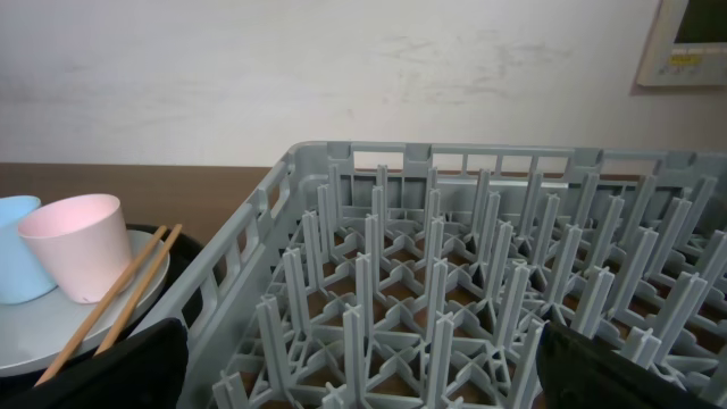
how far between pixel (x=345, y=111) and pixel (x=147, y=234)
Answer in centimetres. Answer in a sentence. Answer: The distance separating pixel (x=345, y=111) and pixel (x=147, y=234) is roughly 33.5 cm.
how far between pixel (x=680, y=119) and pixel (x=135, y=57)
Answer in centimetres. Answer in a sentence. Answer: The distance separating pixel (x=680, y=119) and pixel (x=135, y=57) is roughly 84.4 cm.
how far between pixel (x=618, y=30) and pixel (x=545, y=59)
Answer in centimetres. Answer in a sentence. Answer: The distance separating pixel (x=618, y=30) and pixel (x=545, y=59) is roughly 9.5 cm.
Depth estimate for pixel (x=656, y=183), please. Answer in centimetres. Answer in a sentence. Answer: Pixel (x=656, y=183) appears at a camera distance of 39.7 cm.
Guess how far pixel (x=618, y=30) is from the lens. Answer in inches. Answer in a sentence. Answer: The camera is separated from pixel (x=618, y=30) by 19.6 in.
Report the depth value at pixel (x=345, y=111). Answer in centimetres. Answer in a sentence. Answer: From the lens, pixel (x=345, y=111) is about 59.3 cm away.
